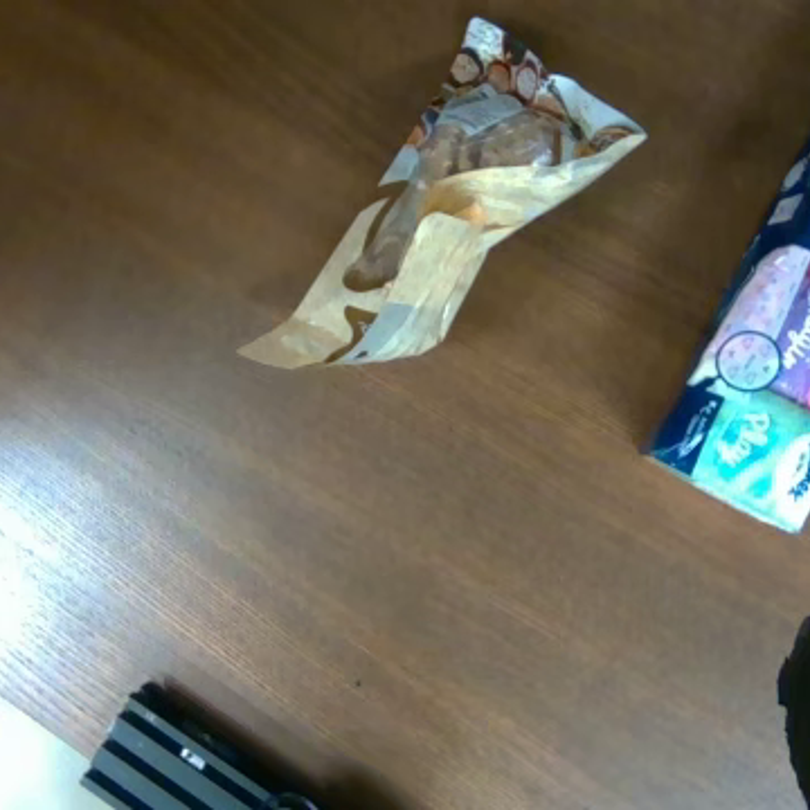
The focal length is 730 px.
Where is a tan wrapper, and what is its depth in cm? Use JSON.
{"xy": [388, 316], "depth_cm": 32.7}
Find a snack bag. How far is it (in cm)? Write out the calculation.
Location: (514, 142)
Edge pixels: (360, 361), (559, 77)
Span in pixels = √((559 − 360)² + (361 − 77)²) = 347 px
Actual span ≈ 16.5 cm
Distance from the camera = focal length × actual span / span in pixels = 730 × 16.5 / 347 = 34.7 cm
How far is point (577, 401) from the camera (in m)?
0.393
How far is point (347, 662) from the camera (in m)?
0.409
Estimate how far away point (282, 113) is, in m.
0.422
